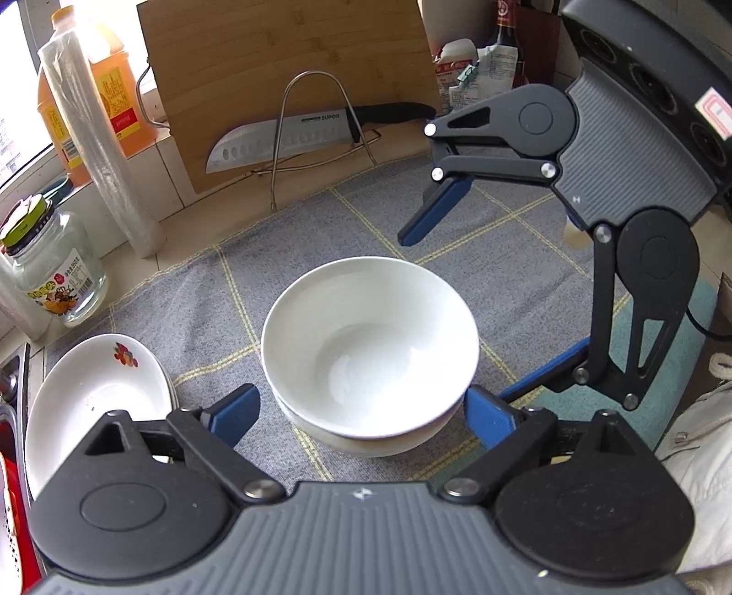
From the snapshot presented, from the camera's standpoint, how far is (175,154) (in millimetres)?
363

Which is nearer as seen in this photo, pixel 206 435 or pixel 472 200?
pixel 206 435

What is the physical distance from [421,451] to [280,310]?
133 mm

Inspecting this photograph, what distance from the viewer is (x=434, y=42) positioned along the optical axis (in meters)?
0.43

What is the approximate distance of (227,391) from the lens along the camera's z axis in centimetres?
25.3

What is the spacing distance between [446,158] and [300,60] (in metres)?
0.28

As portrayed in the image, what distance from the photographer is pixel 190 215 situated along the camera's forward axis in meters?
0.41

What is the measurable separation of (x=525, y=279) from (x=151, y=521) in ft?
1.06

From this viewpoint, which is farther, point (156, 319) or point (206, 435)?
point (156, 319)

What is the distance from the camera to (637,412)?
20.5 centimetres

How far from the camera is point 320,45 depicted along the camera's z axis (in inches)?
12.35

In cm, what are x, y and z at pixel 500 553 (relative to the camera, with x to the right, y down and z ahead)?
(2.1, 3.7, 3.8)

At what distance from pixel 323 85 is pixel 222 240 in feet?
0.71

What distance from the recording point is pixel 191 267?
0.33 m

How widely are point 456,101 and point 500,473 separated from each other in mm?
520

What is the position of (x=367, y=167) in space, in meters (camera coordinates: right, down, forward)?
(0.007, -0.184, 0.425)

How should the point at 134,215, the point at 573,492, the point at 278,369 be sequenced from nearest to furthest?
the point at 573,492 → the point at 278,369 → the point at 134,215

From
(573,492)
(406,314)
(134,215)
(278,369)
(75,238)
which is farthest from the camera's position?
(134,215)

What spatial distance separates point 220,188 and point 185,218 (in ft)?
0.23

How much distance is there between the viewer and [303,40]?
0.30 metres

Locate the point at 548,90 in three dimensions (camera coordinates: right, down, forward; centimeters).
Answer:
(9.0, -10.5, 12.2)

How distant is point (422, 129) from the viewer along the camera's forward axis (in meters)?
0.49

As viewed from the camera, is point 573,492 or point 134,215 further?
point 134,215
